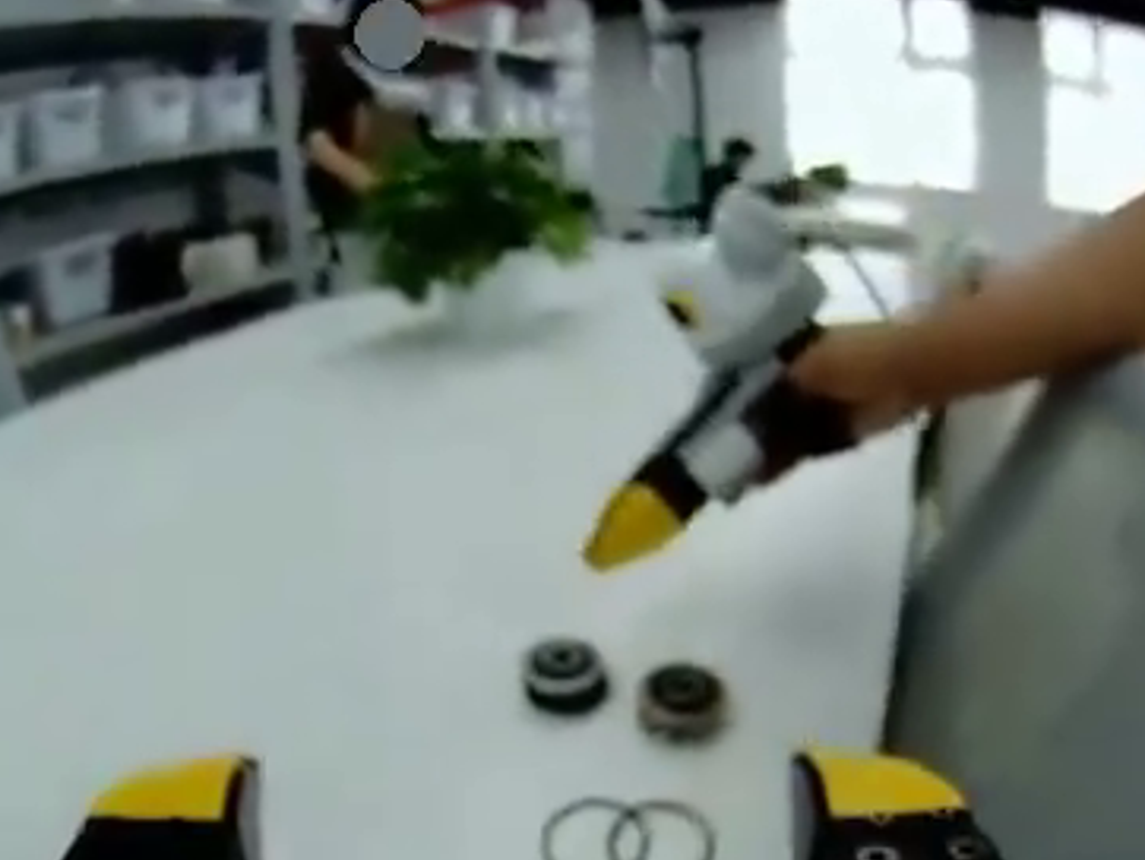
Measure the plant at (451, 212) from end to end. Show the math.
Actual span ≈ 28.2 cm
Edges: (370, 233), (563, 184)
Apparent span = sqrt((563 - 370)^2 + (233 - 184)^2) = 199 px
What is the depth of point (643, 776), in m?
0.27
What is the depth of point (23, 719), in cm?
30.3
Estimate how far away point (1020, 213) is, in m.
3.59
